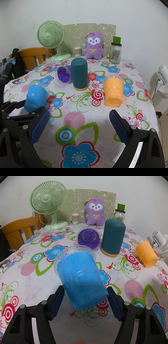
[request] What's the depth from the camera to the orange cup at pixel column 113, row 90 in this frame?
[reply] 21 cm
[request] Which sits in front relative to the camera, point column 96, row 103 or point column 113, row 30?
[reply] Point column 96, row 103
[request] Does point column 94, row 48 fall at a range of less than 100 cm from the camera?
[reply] Yes
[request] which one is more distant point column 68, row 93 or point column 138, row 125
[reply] Point column 68, row 93
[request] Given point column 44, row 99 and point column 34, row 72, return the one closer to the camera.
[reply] Point column 44, row 99
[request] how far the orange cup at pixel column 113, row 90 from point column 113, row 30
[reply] 53 cm
